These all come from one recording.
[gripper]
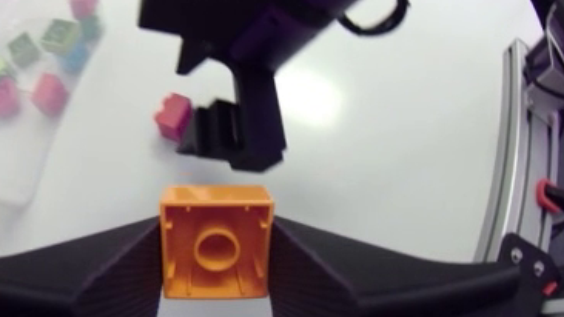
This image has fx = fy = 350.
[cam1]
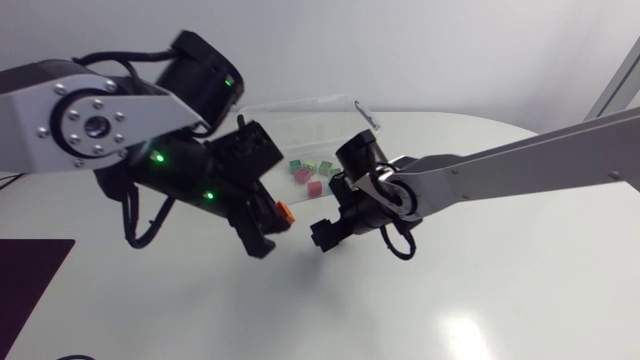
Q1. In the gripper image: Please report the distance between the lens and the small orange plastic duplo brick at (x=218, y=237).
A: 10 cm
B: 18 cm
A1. A

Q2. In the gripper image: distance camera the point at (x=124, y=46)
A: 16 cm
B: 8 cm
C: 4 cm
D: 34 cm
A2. D

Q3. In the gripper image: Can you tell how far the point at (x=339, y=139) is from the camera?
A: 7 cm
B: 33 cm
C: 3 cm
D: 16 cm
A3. B

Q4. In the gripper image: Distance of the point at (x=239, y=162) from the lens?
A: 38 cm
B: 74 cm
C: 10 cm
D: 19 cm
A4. D

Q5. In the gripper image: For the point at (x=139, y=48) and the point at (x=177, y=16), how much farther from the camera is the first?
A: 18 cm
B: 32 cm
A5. A

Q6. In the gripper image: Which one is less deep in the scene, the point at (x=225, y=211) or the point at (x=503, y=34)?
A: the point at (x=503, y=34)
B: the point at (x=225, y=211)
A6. B

